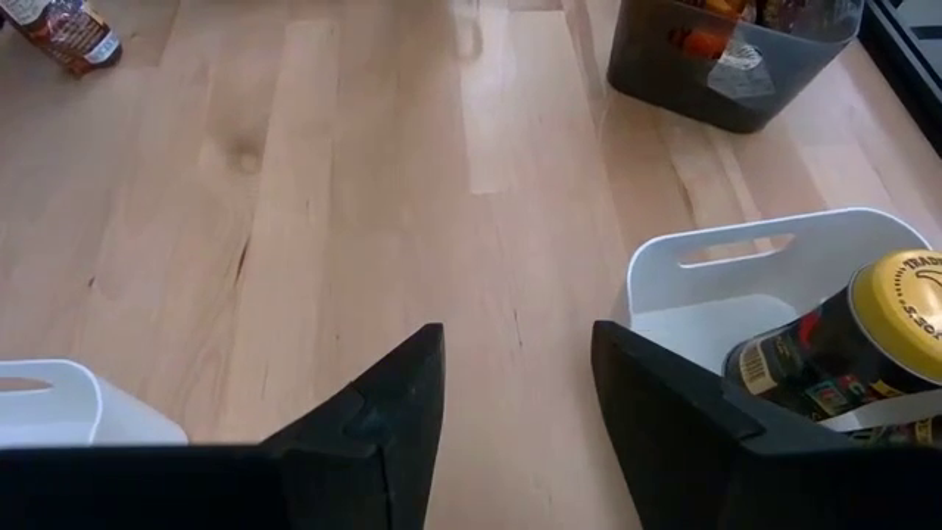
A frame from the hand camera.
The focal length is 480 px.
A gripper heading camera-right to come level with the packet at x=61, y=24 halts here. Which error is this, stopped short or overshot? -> Overshot
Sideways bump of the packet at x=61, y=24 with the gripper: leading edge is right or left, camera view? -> Left
